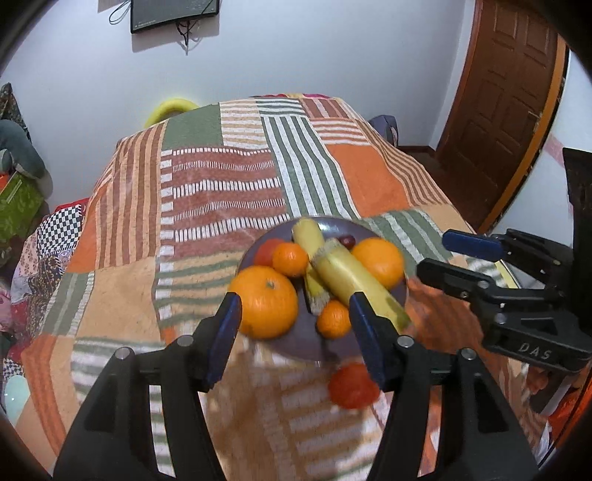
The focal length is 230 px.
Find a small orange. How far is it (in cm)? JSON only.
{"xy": [288, 259], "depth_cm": 20.0}
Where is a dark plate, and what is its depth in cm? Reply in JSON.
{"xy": [303, 343], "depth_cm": 20.5}
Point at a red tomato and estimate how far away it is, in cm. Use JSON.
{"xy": [352, 389], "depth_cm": 14.9}
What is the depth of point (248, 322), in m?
0.177
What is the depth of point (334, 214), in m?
0.347
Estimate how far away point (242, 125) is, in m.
0.398
